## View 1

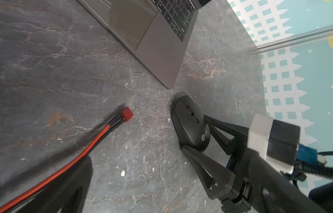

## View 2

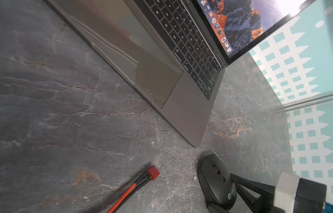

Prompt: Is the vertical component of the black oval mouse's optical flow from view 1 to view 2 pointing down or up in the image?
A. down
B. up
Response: A.

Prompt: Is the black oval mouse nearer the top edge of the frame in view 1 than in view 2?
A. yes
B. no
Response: A.

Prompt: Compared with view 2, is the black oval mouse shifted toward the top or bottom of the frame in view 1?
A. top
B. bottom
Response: A.

